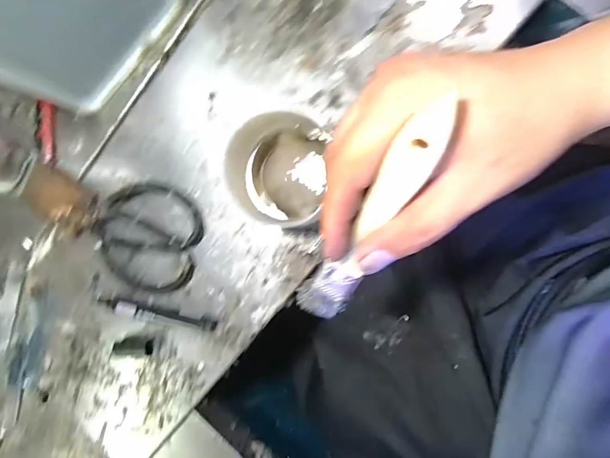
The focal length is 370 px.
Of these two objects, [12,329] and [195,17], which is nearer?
[195,17]

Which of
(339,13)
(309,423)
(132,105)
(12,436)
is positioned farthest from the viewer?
(309,423)

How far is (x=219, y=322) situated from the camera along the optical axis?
35.2 cm

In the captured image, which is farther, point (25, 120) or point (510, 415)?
point (25, 120)

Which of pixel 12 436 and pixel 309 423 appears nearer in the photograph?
pixel 12 436

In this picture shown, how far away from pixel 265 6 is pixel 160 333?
1.072ft

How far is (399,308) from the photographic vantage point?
0.509 meters

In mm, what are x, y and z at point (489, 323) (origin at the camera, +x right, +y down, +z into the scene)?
(210, 108, 419)

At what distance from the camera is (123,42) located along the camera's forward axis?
34.3cm

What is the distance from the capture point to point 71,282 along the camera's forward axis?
0.382 metres

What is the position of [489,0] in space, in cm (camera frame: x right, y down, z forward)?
(15.3, -18.9, 30.5)

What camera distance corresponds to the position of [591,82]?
5.67 inches

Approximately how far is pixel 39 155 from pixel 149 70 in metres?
0.148

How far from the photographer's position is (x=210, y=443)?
36.4 cm

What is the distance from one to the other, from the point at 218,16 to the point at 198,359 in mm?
328

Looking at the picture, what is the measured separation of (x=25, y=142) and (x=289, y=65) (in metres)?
0.283

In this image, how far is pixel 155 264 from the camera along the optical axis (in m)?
0.362

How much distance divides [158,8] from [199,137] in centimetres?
12.1

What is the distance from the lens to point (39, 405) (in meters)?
0.400

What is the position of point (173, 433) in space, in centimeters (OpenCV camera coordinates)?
(-13.2, 20.6, 37.1)

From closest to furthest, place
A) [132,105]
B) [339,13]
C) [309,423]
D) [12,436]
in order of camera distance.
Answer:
[339,13], [132,105], [12,436], [309,423]

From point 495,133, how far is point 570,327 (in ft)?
0.825

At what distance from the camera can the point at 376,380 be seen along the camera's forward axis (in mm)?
526
